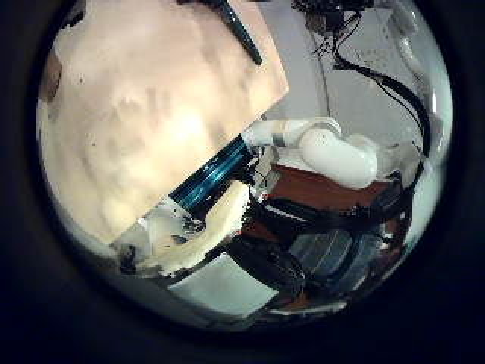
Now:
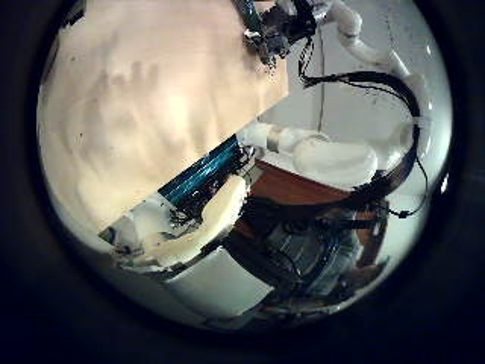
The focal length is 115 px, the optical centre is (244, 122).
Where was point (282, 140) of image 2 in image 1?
[287, 134]
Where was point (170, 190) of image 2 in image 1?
[183, 196]
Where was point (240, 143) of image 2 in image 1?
[247, 144]
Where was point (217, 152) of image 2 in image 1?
[225, 155]
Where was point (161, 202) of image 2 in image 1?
[174, 208]
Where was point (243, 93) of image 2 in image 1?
[241, 94]
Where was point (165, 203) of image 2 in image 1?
[178, 209]
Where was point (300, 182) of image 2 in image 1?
[325, 181]
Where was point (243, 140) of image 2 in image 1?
[250, 140]
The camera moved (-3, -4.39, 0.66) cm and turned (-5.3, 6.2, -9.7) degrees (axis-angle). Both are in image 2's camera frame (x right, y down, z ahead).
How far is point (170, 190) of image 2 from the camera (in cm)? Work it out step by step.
In image 1: (183, 196)
Lens distortion: too large to triangulate
Depth by eye ≈ 28.2 cm
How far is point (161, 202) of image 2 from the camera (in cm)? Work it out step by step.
In image 1: (174, 208)
Lens distortion: too large to triangulate
Depth by eye ≈ 24.1 cm
